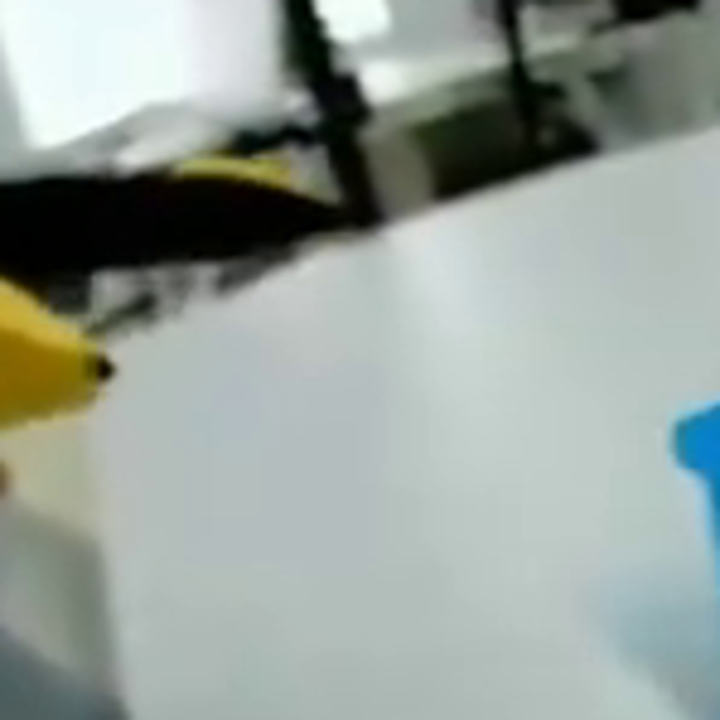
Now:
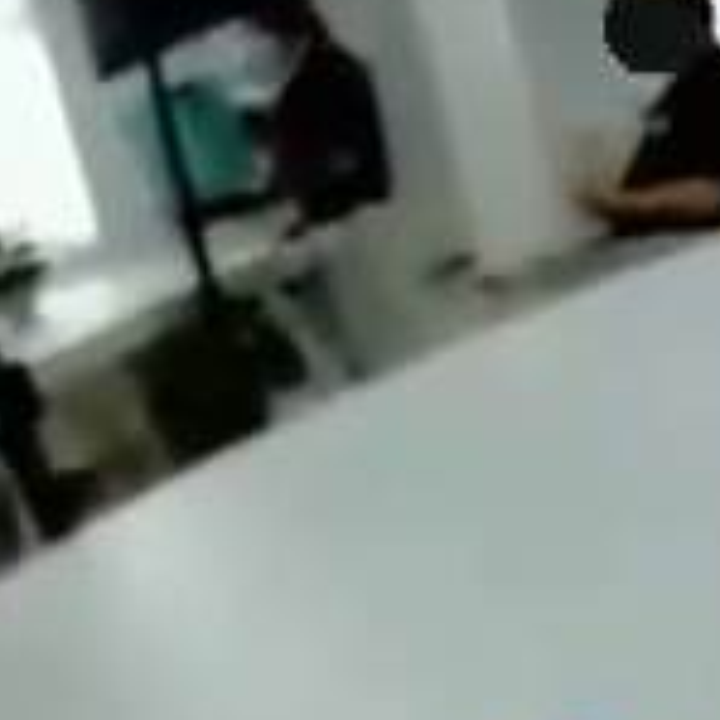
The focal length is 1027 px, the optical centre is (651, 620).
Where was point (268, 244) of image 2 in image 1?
[578, 35]
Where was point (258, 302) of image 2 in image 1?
[564, 92]
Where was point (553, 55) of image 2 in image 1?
out of view
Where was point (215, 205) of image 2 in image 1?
out of view
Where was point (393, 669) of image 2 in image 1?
out of view
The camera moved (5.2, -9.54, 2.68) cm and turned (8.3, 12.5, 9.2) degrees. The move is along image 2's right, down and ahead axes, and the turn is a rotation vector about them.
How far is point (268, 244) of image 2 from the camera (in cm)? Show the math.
In image 1: (578, 35)
Lens distortion: too large to triangulate
Depth ~ 205.9 cm
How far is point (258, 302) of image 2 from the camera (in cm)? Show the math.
In image 1: (564, 92)
Lens distortion: too large to triangulate
Depth ~ 212.0 cm
